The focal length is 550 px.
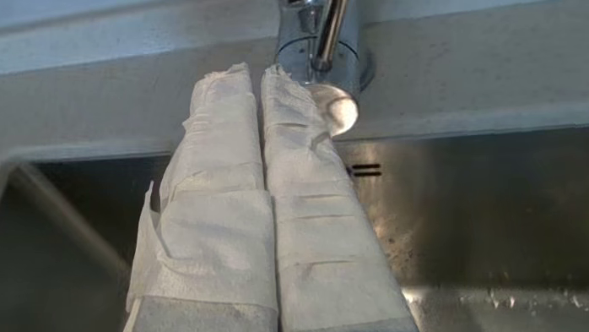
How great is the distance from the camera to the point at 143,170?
392mm

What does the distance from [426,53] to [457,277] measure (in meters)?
0.20

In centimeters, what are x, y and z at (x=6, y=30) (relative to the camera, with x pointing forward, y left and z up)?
(43.9, 25.5, 11.9)

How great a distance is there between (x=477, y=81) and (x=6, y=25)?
0.38 metres

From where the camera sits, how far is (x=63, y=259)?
1.413 ft

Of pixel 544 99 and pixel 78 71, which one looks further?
pixel 78 71

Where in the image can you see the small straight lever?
(332, 10)

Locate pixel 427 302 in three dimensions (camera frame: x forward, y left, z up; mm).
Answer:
(490, -107, -113)

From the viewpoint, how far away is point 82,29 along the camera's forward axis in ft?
1.40

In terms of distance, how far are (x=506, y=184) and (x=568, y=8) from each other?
4.73 inches

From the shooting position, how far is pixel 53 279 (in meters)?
0.42

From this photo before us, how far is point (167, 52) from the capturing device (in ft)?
1.41

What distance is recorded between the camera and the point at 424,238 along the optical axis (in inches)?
17.09

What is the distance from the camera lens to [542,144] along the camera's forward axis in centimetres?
34.2

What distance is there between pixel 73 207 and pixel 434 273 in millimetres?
300

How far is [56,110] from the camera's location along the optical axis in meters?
0.41
